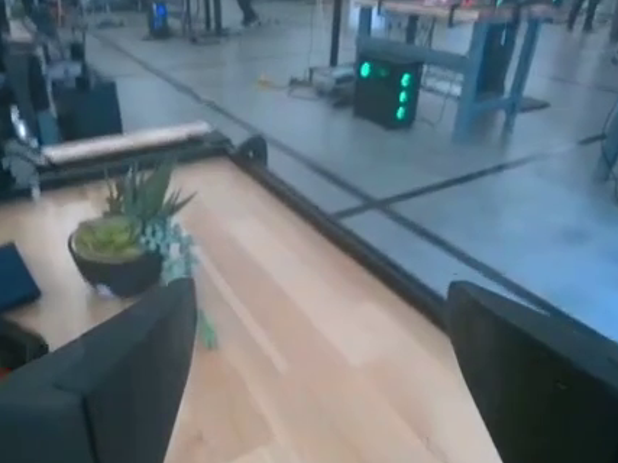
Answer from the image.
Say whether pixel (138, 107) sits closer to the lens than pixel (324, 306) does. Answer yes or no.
no

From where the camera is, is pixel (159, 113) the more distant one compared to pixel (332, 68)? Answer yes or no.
no

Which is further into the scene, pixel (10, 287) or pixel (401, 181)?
Pixel (401, 181) is farther.

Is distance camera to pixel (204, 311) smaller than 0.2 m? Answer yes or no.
no

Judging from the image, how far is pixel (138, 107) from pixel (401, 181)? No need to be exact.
Looks like 1.6 m.

